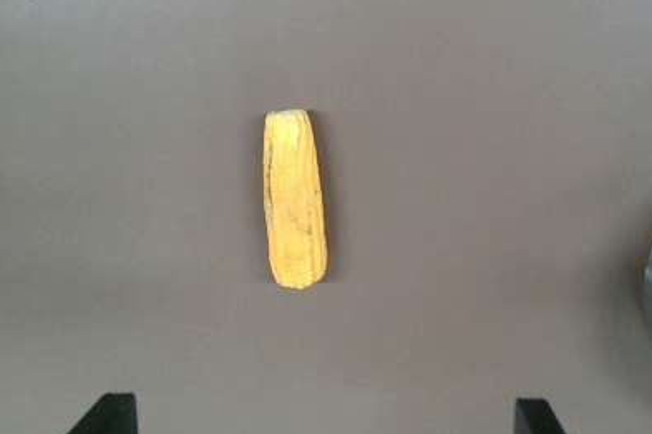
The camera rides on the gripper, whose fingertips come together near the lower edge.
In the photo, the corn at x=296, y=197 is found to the left of the gripper.
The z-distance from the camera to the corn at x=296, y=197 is 53.8 centimetres.
